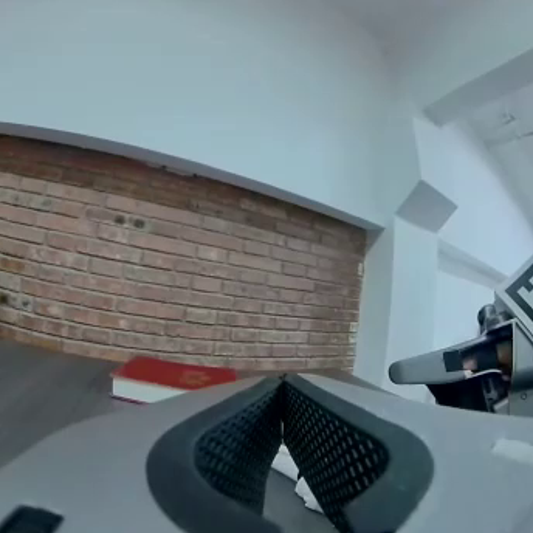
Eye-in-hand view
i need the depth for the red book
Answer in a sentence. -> I'd say 43.9 cm.
